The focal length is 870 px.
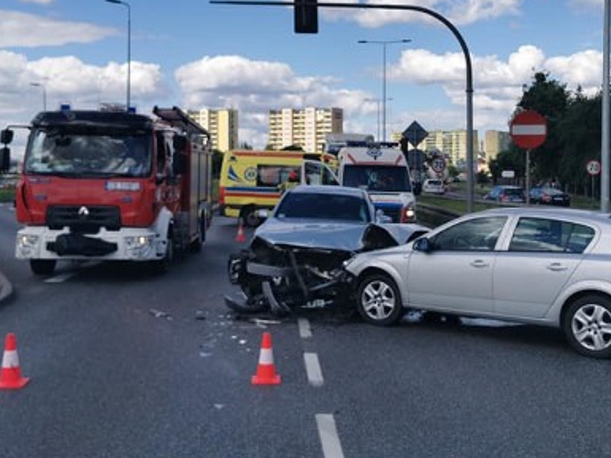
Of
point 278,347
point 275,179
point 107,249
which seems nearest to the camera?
point 278,347

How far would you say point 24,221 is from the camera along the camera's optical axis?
46.5ft

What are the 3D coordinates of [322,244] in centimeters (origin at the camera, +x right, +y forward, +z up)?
(23, 1130, -20)

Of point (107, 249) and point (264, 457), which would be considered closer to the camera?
point (264, 457)

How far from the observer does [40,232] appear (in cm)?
1411

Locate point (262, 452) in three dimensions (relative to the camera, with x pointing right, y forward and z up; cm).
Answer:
(-26, 554, -139)

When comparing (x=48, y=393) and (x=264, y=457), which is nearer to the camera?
(x=264, y=457)

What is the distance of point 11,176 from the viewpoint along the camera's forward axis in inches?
570

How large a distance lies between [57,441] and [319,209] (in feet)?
26.0

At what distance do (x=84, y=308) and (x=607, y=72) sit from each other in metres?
12.0

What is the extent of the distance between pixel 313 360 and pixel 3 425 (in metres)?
3.07

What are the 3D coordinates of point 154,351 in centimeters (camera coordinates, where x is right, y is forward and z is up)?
(-150, 889, -122)

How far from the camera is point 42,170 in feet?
46.3

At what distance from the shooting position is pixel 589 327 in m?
8.62

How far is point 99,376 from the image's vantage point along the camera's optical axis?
7738 mm

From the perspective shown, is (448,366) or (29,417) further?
(448,366)

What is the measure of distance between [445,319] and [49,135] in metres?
7.28

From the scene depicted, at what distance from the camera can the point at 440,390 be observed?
7.18 metres

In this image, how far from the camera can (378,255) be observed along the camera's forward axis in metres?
10.4

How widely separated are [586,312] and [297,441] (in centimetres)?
411

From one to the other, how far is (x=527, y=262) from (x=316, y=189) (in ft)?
17.5

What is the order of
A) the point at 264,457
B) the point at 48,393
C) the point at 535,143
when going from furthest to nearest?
the point at 535,143 → the point at 48,393 → the point at 264,457

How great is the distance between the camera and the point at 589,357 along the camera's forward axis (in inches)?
338
